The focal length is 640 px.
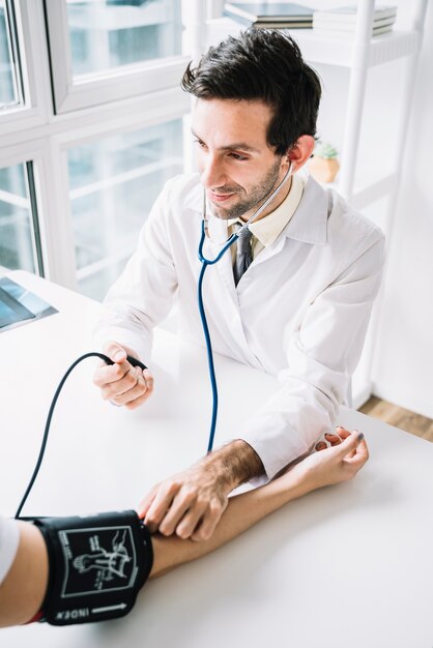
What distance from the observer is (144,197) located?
2475mm

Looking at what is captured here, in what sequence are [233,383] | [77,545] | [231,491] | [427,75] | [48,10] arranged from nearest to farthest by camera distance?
[77,545], [231,491], [233,383], [48,10], [427,75]

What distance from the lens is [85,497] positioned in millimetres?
968

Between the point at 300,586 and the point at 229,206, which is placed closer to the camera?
the point at 300,586

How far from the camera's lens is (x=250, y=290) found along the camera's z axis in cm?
135

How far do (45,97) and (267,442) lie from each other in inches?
44.5

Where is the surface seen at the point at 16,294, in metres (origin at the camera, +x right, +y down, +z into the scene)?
(-0.49, -0.07, 1.56)

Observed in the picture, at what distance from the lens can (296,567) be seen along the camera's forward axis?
2.83ft

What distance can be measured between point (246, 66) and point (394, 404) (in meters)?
1.63

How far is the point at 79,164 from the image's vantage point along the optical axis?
208 centimetres

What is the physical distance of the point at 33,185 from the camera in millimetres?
1785

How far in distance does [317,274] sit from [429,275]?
1070 mm

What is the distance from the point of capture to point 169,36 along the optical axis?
2115mm

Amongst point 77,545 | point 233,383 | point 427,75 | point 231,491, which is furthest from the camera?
point 427,75

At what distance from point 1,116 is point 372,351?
1.50 m

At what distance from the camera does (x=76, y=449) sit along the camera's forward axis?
42.1 inches

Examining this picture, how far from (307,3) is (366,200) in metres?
0.70

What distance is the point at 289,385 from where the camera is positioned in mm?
1182

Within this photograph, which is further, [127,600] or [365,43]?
[365,43]

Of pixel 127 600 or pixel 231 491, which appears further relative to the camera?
pixel 231 491

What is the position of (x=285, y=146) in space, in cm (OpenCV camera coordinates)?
(13, -34, 124)

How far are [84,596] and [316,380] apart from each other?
0.57m

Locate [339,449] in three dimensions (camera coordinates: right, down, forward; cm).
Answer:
(19, 20, 101)
